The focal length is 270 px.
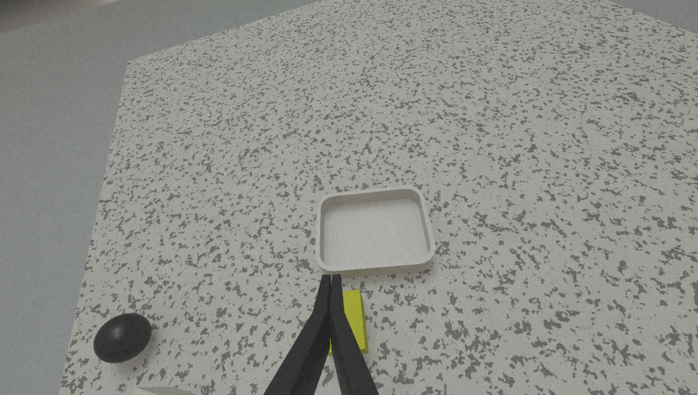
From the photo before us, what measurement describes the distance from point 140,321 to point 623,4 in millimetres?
2895

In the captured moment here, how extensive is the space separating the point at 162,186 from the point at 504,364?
1.410ft

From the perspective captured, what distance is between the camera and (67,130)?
182.6 centimetres

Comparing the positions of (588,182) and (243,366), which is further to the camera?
(588,182)

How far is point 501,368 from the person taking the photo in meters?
0.211

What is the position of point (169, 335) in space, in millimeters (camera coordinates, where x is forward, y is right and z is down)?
(258, -170, 130)

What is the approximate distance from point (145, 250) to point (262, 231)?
14.0 centimetres

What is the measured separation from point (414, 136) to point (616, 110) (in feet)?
0.819

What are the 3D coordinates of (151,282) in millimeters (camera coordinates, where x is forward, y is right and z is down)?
(291, -211, 91)

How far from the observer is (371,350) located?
0.229 m

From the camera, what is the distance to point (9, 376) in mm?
982

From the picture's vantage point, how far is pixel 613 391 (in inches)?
7.70

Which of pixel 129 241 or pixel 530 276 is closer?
pixel 530 276

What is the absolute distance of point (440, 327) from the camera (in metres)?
0.232

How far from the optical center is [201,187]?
0.359 meters

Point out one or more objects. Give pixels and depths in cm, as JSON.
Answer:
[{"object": "tray", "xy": [374, 232], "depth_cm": 28.7}, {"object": "ball", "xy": [122, 337], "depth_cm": 22.7}]

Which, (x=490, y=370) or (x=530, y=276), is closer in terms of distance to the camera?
(x=490, y=370)

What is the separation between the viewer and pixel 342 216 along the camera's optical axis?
11.92 inches
